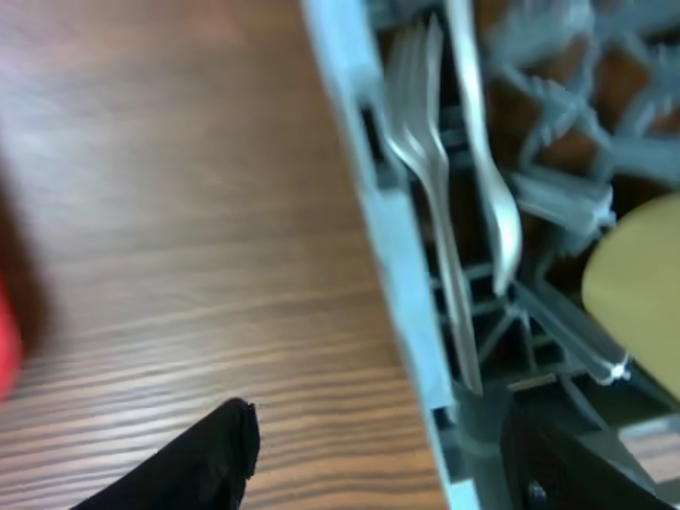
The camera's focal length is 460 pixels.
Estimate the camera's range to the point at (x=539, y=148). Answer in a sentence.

Looking through the camera, the point at (x=539, y=148) is about 203 mm away.

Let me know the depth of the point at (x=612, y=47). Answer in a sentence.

In camera coordinates, the point at (x=612, y=47) has a depth of 191 mm.

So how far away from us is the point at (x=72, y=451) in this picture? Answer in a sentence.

Measured from the camera, the point at (x=72, y=451) is 266 mm away.

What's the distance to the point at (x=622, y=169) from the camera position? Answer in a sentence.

From where the picture was taken, the point at (x=622, y=169) is about 186 mm away.

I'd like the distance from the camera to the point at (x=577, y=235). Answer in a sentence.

The camera is separated from the point at (x=577, y=235) by 186 mm.

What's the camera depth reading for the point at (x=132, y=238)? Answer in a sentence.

The range from the camera to the point at (x=132, y=238) is 230 mm.

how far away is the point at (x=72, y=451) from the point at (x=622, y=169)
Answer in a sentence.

In the real scene, the point at (x=622, y=169) and the point at (x=72, y=451) are separated by 315 mm, point to point.

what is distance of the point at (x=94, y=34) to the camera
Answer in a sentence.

The point at (x=94, y=34) appears at a camera distance of 205 mm.

